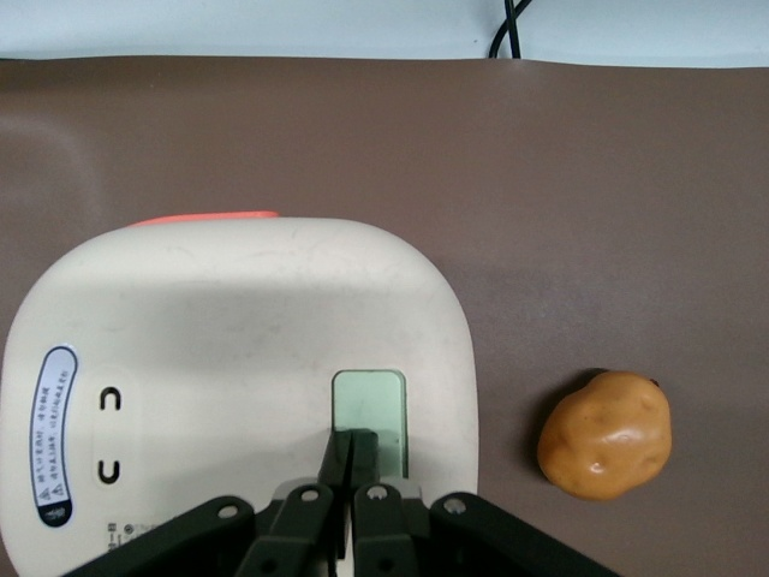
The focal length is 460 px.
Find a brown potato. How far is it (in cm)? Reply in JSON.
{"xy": [602, 435], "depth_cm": 27.9}
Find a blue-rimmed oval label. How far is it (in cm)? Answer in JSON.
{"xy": [55, 435], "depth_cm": 16.6}
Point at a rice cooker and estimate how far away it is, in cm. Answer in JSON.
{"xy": [230, 385], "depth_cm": 16.1}
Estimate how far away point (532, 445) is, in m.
0.33
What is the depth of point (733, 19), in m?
0.35
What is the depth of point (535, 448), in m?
0.33
